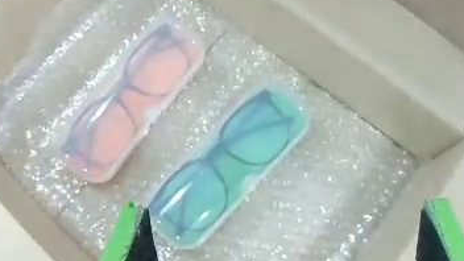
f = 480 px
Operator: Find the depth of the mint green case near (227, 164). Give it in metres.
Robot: about 0.381 metres
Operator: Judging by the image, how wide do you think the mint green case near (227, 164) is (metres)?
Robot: about 0.050 metres
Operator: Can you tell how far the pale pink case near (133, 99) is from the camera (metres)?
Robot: about 0.433 metres
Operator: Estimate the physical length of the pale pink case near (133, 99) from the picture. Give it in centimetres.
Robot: about 16.8 centimetres
